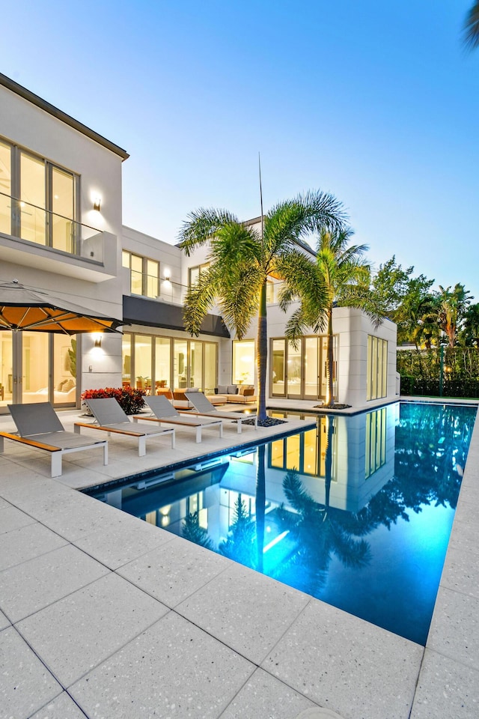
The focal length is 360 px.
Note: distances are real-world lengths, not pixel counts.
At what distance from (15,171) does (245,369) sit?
43.9 feet

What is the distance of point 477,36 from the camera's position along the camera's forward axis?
41.1ft

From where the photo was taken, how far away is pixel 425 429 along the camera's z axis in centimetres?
1159

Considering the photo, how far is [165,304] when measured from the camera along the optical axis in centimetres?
1598

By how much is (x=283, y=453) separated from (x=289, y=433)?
194 cm

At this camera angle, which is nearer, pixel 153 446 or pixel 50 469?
pixel 50 469

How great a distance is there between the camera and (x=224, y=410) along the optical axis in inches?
567

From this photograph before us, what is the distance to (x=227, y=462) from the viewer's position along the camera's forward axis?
7219mm

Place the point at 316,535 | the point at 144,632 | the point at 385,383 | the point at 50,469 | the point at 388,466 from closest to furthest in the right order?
the point at 144,632, the point at 316,535, the point at 50,469, the point at 388,466, the point at 385,383

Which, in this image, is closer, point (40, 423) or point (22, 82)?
point (40, 423)

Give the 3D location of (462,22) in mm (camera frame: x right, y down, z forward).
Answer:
(8030, -12159, 12859)

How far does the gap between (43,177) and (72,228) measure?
6.19ft

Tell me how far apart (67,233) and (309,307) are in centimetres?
812

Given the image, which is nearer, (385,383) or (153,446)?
(153,446)

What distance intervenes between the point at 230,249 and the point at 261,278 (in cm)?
163

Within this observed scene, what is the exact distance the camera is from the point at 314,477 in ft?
21.4

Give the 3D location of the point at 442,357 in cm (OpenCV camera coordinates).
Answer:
(1291, -12, 2266)

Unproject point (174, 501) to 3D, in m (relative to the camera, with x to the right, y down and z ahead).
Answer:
(-0.95, 2.08, 5.22)

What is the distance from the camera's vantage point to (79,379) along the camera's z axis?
12.6 metres

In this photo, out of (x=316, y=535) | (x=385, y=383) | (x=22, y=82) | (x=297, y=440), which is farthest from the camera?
(x=385, y=383)

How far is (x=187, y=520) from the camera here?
4633 millimetres

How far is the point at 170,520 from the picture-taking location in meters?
4.63

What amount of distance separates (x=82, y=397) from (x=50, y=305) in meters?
7.22
